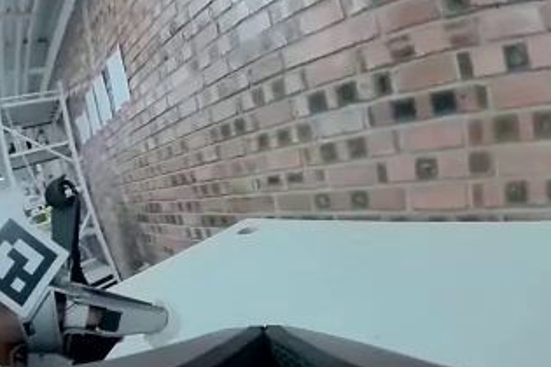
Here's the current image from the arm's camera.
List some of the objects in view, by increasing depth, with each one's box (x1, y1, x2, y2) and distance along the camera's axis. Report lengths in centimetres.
white paper sheet: [107, 49, 131, 112]; 118.7 cm
white paper sheet: [93, 73, 114, 124]; 139.4 cm

